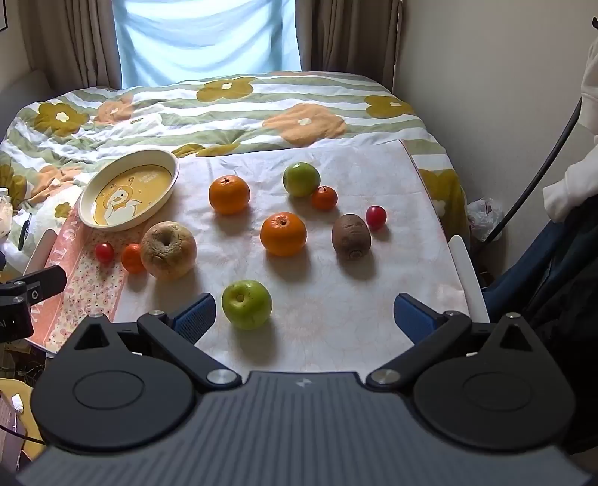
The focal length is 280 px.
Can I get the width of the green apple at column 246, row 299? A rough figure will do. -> about 5cm
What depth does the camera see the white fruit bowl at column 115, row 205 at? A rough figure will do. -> about 40cm
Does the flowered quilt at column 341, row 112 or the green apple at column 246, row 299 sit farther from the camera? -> the flowered quilt
